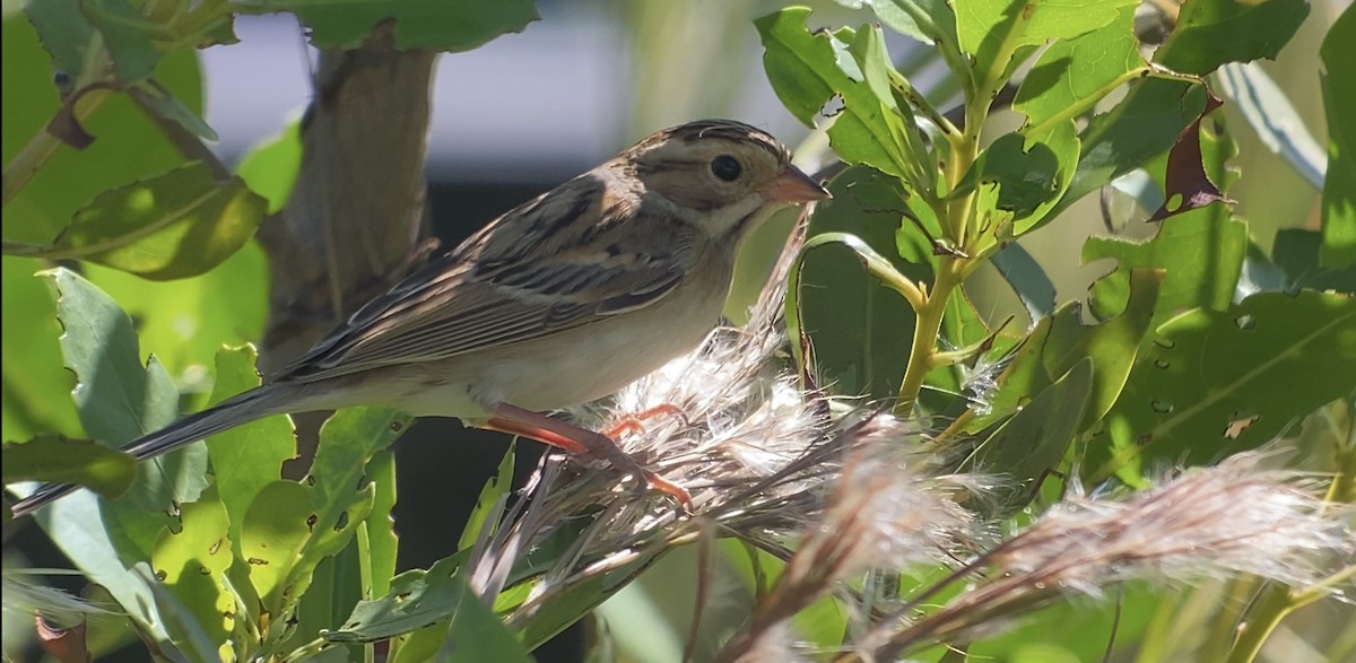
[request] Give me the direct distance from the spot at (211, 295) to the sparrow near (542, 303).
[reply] 5.7 centimeters
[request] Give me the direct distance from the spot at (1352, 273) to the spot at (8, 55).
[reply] 19.0 centimeters
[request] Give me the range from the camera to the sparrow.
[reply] 35.3 centimeters or so.
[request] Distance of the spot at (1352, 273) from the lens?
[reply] About 27.4 centimeters.
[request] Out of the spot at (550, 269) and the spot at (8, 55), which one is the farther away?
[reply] I'd go with the spot at (550, 269).
